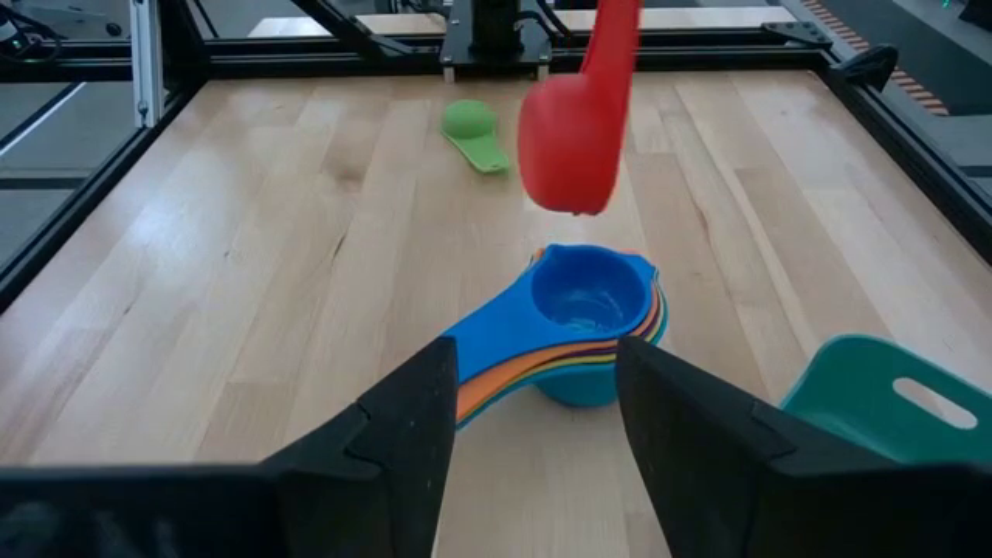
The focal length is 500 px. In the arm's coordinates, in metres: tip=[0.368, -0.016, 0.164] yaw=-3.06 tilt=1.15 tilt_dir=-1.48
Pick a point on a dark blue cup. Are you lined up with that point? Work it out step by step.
Dark blue cup: at (582, 295)
Where the gripper would land if lowered vertically: below the image
Gap right in the image ≈ 0.036 m
Gap up in the image ≈ 0.138 m
Image right, in the arm's axes = (cos(yaw), sin(yaw)) = (cos(-3.06), sin(-3.06)) = (-0.997, -0.082)
Image up, in the arm's axes = (-sin(yaw), cos(yaw)) = (0.082, -0.997)
Move = gap right * image right + gap up * image up = 0.036 * (-0.997, -0.082) + 0.138 * (0.082, -0.997) = (-0.025, -0.141) m
Target = tip + move = (0.368, -0.016) + (-0.025, -0.141) = (0.343, -0.157) m
Distance to move = sqrt((-0.025)^2 + (-0.141)^2) = 0.143 m
Lined up (within 0.02 m)? 0.143 >= 0.02, so no
